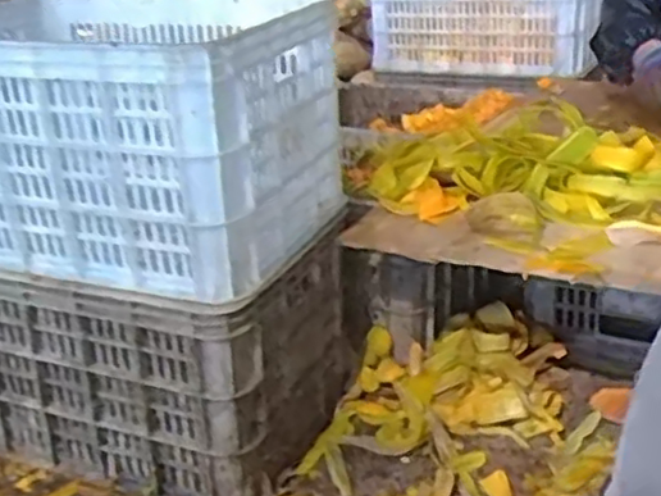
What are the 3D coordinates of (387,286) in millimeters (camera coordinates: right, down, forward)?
(84, 56, 1197)

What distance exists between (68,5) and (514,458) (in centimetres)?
80.1

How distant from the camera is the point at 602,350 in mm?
1233

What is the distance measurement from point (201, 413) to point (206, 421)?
0.41 inches

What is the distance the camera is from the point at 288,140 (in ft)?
2.926

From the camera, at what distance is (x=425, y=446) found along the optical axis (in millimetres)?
1031

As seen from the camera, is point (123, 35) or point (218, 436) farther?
point (123, 35)

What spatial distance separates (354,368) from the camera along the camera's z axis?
3.841ft

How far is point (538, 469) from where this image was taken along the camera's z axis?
3.318 feet

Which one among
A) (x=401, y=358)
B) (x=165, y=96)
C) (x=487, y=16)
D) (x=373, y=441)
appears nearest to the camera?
(x=165, y=96)

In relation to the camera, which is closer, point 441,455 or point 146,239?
point 146,239

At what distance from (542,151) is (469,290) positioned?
0.378 meters

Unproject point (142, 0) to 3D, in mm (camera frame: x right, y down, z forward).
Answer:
(-240, -316, 1008)

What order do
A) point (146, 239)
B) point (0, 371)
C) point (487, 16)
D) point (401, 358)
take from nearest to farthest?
point (146, 239)
point (0, 371)
point (401, 358)
point (487, 16)

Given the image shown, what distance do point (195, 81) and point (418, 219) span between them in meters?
0.386

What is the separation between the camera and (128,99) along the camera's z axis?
749mm

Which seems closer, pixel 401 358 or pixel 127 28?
pixel 127 28

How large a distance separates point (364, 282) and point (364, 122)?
0.560 meters

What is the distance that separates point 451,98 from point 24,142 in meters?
0.987

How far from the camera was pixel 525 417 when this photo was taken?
1.082 m

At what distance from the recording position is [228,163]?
2.587 feet

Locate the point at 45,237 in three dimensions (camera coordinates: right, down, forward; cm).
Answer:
(-30.5, -1.1, 86.5)

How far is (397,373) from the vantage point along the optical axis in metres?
1.170
